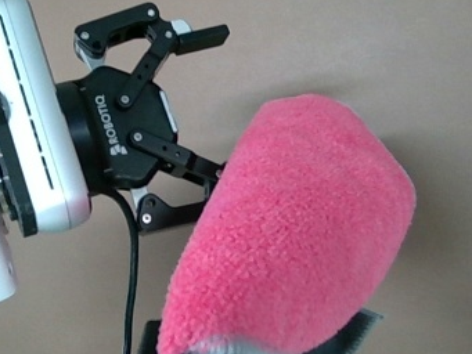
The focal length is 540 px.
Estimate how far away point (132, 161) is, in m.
0.327
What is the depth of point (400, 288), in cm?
50.6
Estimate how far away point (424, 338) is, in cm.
49.8
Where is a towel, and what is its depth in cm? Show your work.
Position in the image: (298, 228)
Edges: (204, 210), (372, 294)
Apparent span = sqrt((372 - 204)^2 + (294 - 210)^2) = 188 px
Real span: about 6.2 cm
Depth = focal length * real span / apparent span = 540 * 6.2 / 188 = 17.8 cm
